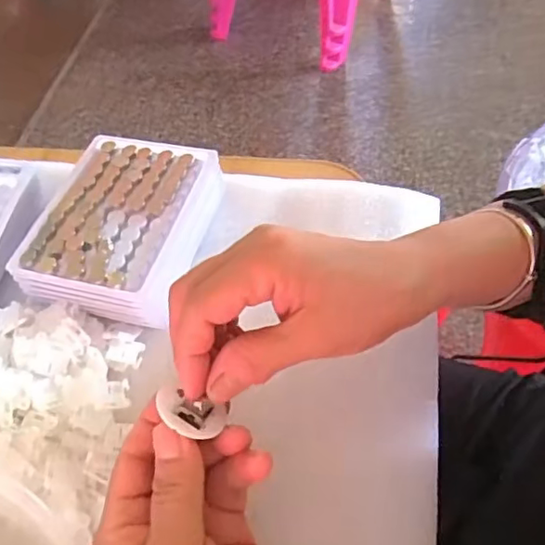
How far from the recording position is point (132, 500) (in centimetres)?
25.1

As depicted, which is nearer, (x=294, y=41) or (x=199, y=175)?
(x=199, y=175)

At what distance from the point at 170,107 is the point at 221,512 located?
1534mm

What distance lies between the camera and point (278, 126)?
1.602m

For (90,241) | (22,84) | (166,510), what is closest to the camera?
(166,510)

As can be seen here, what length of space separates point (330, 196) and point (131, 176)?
0.470 feet

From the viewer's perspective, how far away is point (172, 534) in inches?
8.99

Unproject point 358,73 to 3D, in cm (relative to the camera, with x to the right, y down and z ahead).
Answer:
(26.0, -59.9, 174.1)

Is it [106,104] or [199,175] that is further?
[106,104]

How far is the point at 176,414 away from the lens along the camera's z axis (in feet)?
0.829

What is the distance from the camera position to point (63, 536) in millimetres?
277

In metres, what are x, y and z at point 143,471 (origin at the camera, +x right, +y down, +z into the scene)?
(-0.058, 0.090, 0.260)

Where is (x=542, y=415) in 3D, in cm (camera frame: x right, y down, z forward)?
(20.9, 11.1, 44.7)

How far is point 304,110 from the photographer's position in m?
1.646

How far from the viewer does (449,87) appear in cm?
167.6

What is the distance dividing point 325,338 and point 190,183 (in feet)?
0.615

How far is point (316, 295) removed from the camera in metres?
0.244

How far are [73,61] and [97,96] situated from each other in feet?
0.855

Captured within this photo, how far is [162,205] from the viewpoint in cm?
38.0

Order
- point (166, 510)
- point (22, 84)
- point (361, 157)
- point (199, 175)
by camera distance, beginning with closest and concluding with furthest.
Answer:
1. point (166, 510)
2. point (199, 175)
3. point (361, 157)
4. point (22, 84)

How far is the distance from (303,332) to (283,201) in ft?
0.653

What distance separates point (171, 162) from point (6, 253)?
5.00 inches

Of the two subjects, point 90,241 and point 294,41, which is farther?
point 294,41
